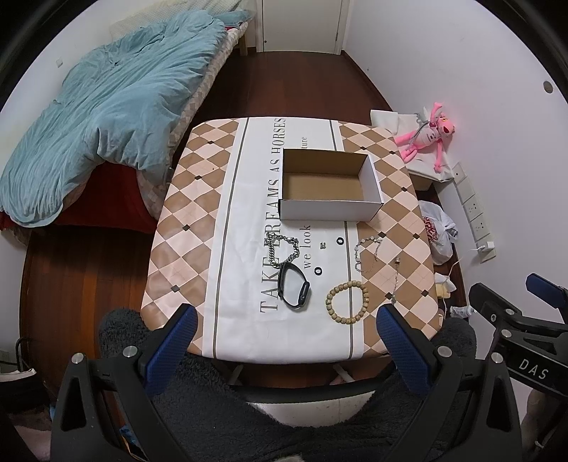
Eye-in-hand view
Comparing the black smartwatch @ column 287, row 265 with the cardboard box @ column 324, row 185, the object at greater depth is the cardboard box.
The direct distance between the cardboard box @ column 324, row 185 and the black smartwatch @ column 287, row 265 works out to 189 mm.
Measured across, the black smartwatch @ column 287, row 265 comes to 54 mm.
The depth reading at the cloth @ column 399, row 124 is 910 mm.
